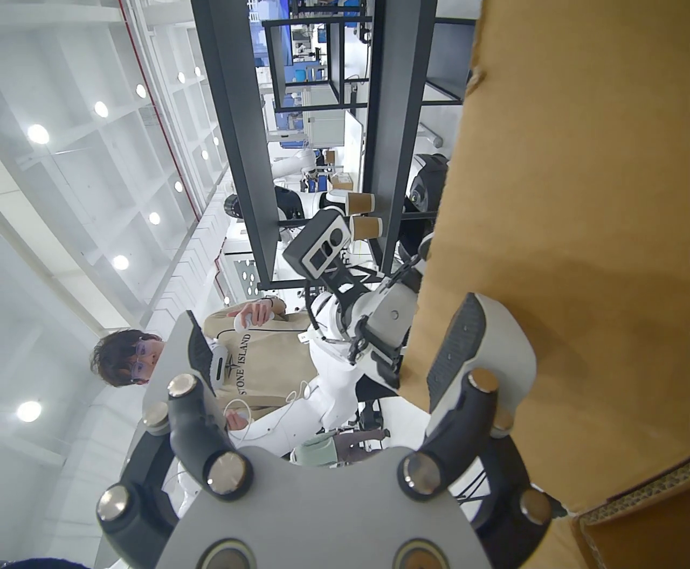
More than 30 mm between the camera and the surface at column 450, row 408?
=> yes
More than 40 mm between the camera and the surface at column 155, row 437?
=> yes
More than 100 mm between the camera and the surface at column 144, row 504?
=> no
More than 33 mm between the camera and the surface at column 163, row 393?
=> yes
More than 500 mm between the camera and the surface at column 412, row 296?
=> no
More than 150 mm between the camera and the surface at column 584, row 216?
=> no
